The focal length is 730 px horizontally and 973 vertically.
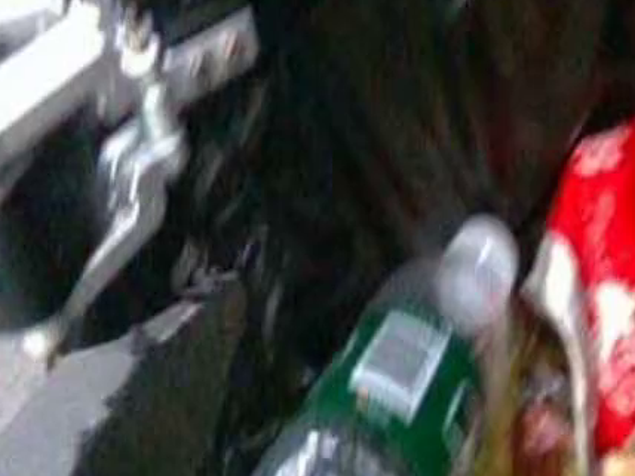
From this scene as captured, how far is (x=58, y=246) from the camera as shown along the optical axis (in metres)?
0.193

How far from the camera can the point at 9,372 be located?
1.838 feet

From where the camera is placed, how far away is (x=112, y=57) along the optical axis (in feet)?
0.682

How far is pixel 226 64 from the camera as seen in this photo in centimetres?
23.4

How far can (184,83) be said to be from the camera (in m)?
0.223

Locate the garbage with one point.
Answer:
(536, 467)

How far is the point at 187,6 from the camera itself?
0.224m
